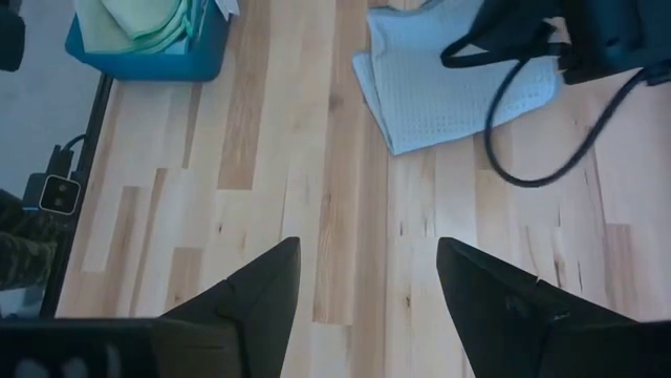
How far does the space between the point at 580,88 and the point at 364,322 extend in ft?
1.21

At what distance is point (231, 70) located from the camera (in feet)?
1.53

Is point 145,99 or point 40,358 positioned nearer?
point 40,358

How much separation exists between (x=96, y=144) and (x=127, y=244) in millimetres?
153

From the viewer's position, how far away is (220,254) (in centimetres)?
40.2

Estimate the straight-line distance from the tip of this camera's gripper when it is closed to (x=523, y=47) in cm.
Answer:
26.0

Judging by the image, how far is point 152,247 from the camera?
1.360ft

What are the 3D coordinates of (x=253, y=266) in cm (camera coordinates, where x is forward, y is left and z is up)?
(8.3, 2.0, -1.8)

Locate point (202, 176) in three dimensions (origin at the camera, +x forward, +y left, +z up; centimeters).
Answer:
(43.0, 16.9, 1.8)

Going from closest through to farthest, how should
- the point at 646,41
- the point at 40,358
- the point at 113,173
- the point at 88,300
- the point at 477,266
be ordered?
the point at 40,358
the point at 477,266
the point at 646,41
the point at 88,300
the point at 113,173

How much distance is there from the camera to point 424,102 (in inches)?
16.40

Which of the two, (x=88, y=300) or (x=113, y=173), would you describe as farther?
(x=113, y=173)

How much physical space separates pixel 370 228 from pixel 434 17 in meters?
0.29

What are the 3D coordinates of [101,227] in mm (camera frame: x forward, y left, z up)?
(430, 299, -46)

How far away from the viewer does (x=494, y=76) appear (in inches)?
16.22

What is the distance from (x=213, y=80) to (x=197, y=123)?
0.215ft

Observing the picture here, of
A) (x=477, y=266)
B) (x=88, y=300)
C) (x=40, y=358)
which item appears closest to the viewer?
(x=40, y=358)

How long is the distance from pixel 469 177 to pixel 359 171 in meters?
0.13

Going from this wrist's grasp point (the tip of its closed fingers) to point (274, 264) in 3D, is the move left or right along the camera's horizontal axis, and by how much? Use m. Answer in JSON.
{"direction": "left", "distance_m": 0.026}

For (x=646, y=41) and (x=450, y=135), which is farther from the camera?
(x=450, y=135)

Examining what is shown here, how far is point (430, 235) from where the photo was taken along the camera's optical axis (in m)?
0.38

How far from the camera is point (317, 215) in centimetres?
39.8

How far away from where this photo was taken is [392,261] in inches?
14.74

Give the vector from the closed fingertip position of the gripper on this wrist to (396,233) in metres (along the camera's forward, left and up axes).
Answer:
(0.272, -0.057, -0.029)

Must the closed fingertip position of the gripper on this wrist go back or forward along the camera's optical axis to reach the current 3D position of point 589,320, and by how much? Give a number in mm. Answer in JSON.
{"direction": "back", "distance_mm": 52}

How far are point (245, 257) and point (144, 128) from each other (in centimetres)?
23.4

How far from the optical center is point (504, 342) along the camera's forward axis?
71 mm
